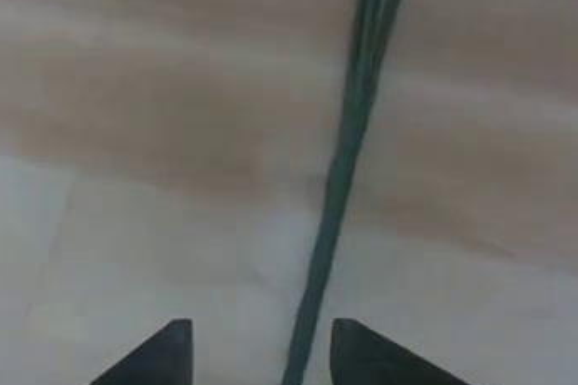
### Estimate the left/right move needed to align the gripper with the thin green stem seen at (334, 228). [cm] No need to be exact.
2 right

### Advance the TCP 1 cm along its approach direction: would it remain short of the thin green stem seen at (334, 228)?
Yes

### Up or down relative to the camera picture to get the arm pointing at the thin green stem seen at (334, 228)?
up

